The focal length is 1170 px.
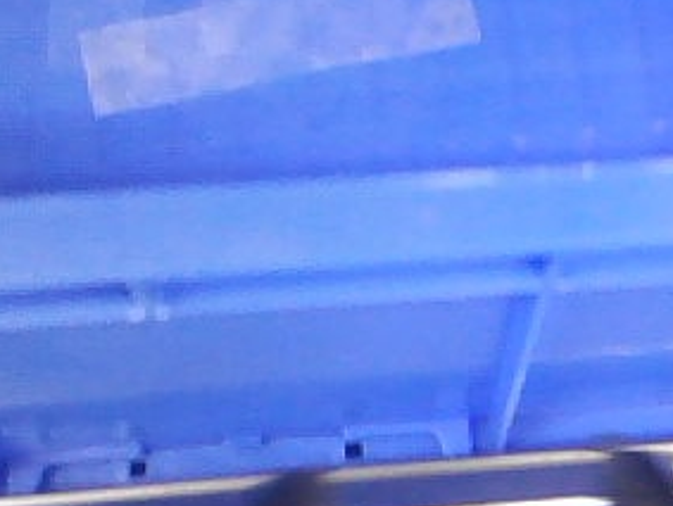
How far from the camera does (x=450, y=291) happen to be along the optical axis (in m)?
0.20

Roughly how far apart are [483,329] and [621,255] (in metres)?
0.05

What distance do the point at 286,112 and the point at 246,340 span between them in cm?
15.1

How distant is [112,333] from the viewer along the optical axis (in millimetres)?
228

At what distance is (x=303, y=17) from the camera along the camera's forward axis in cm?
38.8

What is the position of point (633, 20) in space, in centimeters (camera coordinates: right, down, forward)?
(9.8, -7.7, 38.0)

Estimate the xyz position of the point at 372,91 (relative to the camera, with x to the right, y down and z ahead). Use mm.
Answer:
(12, -52, 377)

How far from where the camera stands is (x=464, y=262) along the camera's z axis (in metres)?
0.20

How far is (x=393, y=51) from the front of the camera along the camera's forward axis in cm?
38.2

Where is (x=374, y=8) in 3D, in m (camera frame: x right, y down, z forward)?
(0.013, -0.082, 0.388)

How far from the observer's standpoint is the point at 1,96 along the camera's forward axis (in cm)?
38.0

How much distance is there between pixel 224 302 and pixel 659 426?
167 mm

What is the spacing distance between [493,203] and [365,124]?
0.640ft

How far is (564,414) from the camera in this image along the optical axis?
32.3 centimetres

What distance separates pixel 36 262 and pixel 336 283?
49 mm

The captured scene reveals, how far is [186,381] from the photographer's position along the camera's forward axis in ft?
0.86

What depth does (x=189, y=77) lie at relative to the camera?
1.250ft
